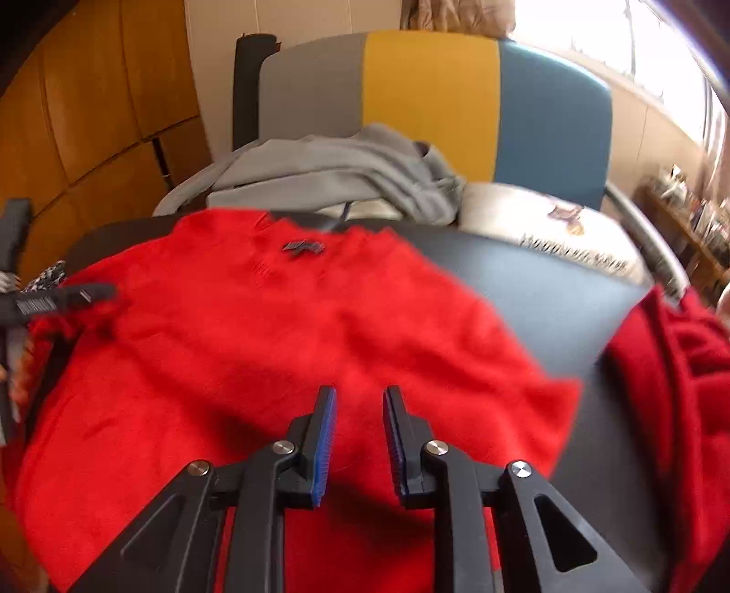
Compared with point (238, 258), is point (495, 355) closer to the camera? True or false?
true

Camera distance of point (242, 291) in metres? Roughly is fine. Just the number.
0.23

Depth estimate for point (460, 155), please. [metres] Roughly is fine. Just the number.
0.64

what depth is point (524, 453) at
[metres] Roughly is fine. Just the number.
0.12

If you measured straight from point (504, 146) to point (460, 155) with a ruler, what would you get in metres? Roughly is fine. Just the number.
0.13

Give me the range from the camera to point (438, 468). [metres] Roughly is fine. Just the number.
0.07

